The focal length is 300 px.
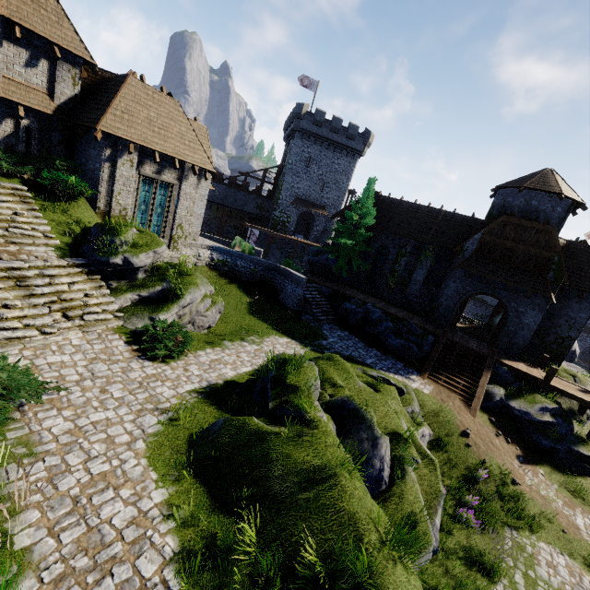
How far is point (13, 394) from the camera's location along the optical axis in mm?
6000

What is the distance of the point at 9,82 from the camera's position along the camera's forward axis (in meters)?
13.1

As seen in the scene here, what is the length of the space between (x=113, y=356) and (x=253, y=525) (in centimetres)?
716

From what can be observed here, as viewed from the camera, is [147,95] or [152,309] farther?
[147,95]

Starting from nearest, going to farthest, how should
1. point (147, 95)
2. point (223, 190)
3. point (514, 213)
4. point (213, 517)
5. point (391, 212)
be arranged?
point (213, 517) < point (147, 95) < point (514, 213) < point (391, 212) < point (223, 190)

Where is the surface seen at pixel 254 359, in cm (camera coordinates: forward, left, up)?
(1338, 182, -290)

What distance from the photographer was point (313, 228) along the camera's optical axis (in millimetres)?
45125

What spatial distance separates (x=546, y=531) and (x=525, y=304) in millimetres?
13370

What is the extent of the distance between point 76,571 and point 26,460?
8.34 feet

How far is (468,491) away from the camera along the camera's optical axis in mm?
12680

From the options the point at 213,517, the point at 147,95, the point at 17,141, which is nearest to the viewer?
the point at 213,517

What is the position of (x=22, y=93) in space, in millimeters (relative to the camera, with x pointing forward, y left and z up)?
(13484, 12452, 9207)

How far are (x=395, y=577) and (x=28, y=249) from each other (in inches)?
578

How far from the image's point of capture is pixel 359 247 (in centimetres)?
2700

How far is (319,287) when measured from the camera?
2509 cm

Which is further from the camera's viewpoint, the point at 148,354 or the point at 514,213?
the point at 514,213

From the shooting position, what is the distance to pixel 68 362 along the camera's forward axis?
883 cm

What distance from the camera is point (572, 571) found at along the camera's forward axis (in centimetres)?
1066

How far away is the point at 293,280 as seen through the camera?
23156 millimetres

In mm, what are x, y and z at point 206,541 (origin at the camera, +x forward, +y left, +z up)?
(5500, 1659, -4598)

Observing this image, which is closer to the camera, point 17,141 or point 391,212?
point 17,141

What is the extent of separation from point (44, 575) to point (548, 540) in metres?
16.5

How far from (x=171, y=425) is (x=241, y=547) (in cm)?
374
